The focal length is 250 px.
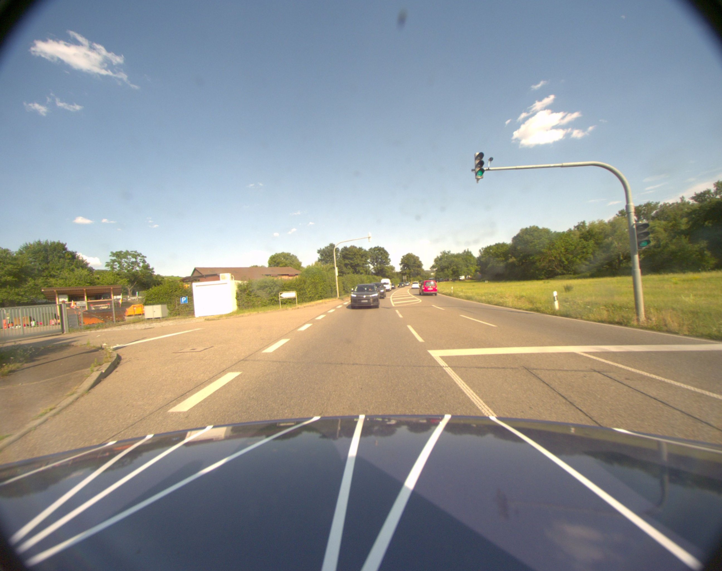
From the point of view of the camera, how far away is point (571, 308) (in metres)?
11.0

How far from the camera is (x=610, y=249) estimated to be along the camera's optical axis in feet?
175

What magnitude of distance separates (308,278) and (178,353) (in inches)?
740

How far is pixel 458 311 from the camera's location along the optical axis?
14.2 metres

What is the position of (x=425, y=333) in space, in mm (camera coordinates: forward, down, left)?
(8334, 1496, -2074)

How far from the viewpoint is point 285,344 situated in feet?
24.7

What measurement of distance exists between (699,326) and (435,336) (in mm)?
7424

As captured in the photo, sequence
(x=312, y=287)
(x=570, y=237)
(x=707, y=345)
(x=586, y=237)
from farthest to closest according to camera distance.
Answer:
(x=586, y=237)
(x=570, y=237)
(x=312, y=287)
(x=707, y=345)

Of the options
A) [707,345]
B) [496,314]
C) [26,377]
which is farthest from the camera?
[496,314]

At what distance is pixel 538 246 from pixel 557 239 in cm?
488

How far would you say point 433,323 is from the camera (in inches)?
407

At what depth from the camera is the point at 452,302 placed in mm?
20656

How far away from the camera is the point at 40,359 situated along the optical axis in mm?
7478

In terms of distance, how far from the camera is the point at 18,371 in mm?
5647

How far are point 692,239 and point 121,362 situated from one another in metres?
74.4

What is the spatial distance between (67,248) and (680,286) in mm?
85127

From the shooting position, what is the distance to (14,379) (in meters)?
5.18

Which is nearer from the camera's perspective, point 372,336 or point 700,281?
point 372,336

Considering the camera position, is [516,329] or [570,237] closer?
[516,329]

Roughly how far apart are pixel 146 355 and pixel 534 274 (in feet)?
299

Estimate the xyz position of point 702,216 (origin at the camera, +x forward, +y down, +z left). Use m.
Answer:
(40.98, -11.62, -54.89)

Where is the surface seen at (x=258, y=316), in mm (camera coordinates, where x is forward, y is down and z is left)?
(17517, 1974, 7216)

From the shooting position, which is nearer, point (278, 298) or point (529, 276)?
point (278, 298)
